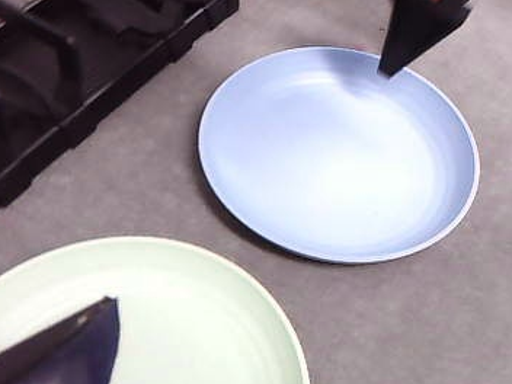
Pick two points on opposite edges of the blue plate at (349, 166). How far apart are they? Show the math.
Real size ~ 20.1 cm
Edges: (209, 103), (467, 208)
Size in pixels = sqrt((467 - 209)**2 + (208 - 103)**2) = 279 px
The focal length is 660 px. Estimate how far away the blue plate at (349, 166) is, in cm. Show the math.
Depth = focal length * real size / size in pixels = 660 * 20.1 / 279 = 47.5 cm
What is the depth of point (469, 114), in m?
0.540
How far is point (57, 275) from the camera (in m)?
0.378
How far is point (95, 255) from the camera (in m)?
0.386
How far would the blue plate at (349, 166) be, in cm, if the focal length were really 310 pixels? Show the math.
Depth = focal length * real size / size in pixels = 310 * 20.1 / 279 = 22.3 cm
